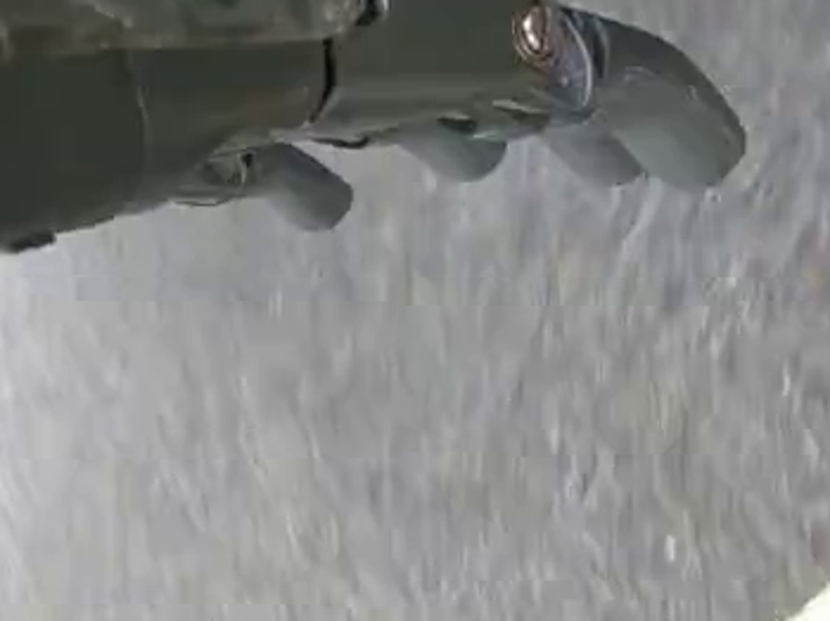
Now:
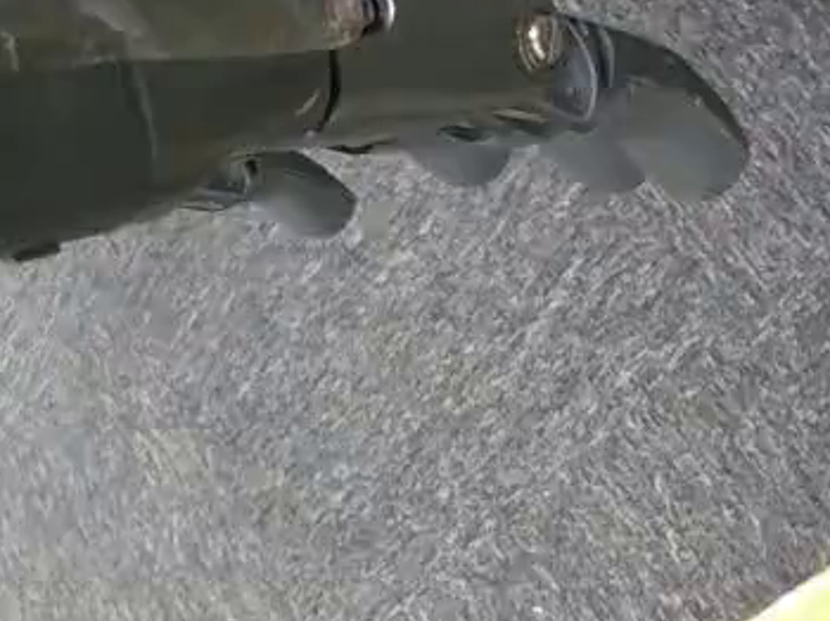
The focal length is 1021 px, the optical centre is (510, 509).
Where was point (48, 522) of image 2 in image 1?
[170, 533]
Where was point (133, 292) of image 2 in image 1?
[223, 286]
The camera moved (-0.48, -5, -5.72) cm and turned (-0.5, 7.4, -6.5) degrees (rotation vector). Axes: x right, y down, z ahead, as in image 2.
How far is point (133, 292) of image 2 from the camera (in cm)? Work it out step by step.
Match in image 1: (223, 286)
Lens distortion: small
Without the rotation = (223, 286) rotated by (0.5, -7.4, 6.5) degrees = (104, 226)
Parallax in y = 226 - 292 = -66 px
Pixels from centre = 226 - 509 = -283 px
Depth = (focal length · move down - pixels from centre · move ahead) / parallax = (1021 · (-5) - (-283) · (-5.72)) / (-66) = (-5105 - 1618.76) / (-66) = -6723.76 / (-66) = 101.9 cm
